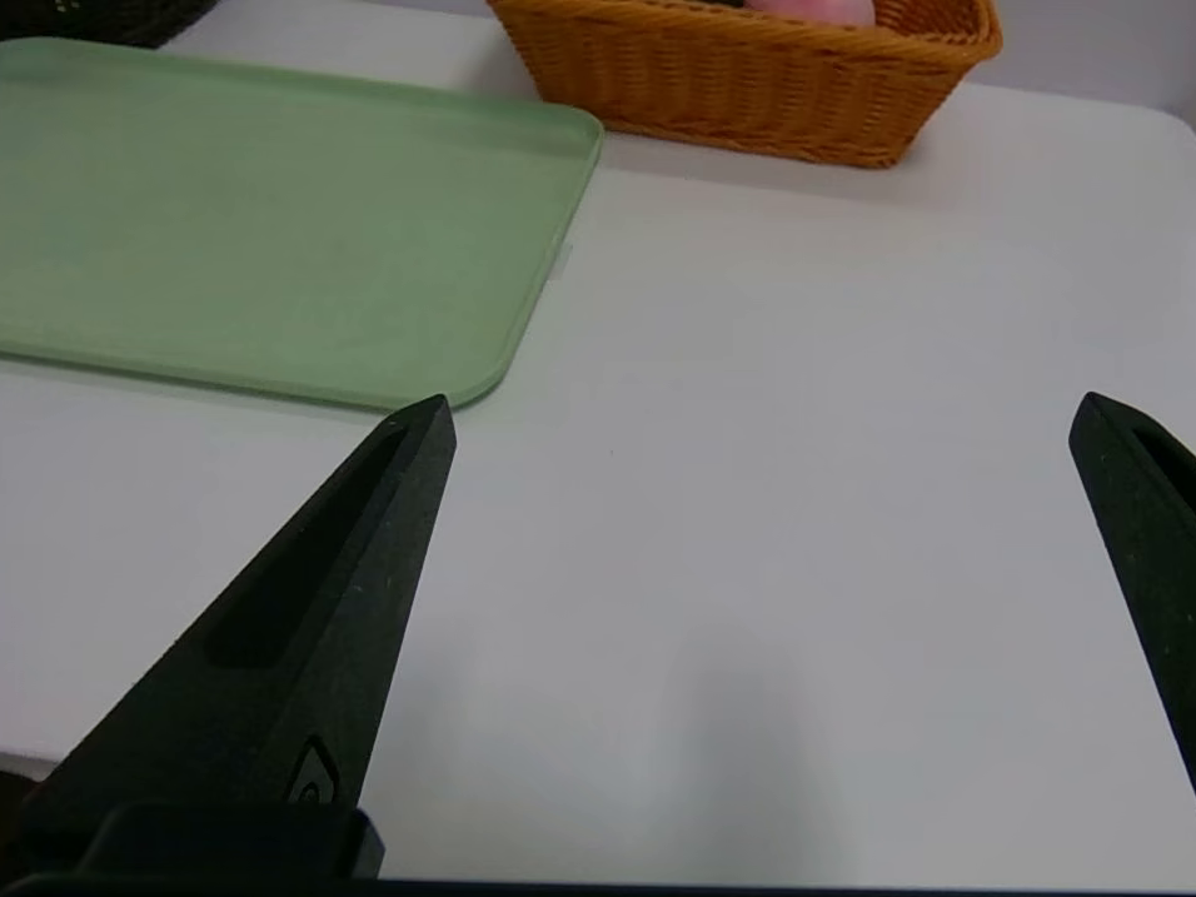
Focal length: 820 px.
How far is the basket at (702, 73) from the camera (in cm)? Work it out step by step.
Real size: about 24.1 cm
Opposite edges: (536, 83), (957, 83)
Apparent size = 957 - 536 = 421 px
Distance = focal length * real size / apparent size = 820 * 24.1 / 421 = 46.9 cm
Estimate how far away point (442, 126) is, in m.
0.487
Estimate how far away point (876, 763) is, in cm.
23.3
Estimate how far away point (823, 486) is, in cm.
30.9
